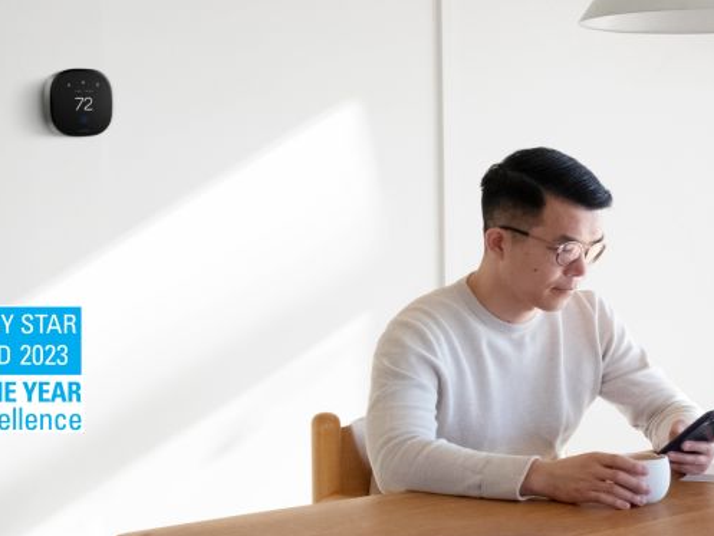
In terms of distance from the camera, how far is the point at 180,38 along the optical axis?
3655mm

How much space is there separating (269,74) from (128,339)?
761mm

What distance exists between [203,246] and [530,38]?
110cm

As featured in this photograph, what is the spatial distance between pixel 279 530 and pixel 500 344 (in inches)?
32.6

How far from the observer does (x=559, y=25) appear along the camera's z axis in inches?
162

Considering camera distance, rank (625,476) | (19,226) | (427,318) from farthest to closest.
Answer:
(19,226), (427,318), (625,476)

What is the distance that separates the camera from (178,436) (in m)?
3.71

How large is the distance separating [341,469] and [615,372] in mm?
565

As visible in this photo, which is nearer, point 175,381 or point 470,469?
point 470,469

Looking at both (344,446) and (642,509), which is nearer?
(642,509)

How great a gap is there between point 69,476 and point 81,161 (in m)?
0.76

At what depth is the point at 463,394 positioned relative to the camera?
2.60 metres

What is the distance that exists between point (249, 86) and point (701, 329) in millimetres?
1590

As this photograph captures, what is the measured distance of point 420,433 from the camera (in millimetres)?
2382

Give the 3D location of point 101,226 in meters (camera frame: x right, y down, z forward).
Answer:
(-0.62, -0.10, 3.59)

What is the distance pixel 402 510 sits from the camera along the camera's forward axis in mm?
2105

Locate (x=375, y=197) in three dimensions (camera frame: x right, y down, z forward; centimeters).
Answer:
(5, -19, 393)

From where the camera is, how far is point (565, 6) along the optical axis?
4.12 meters

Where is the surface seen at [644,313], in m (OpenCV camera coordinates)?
(0.83, 0.13, 4.33)

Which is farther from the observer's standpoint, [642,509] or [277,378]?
[277,378]

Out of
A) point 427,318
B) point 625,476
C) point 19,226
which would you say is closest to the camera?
point 625,476

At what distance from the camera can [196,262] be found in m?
3.71

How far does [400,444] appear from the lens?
92.6 inches
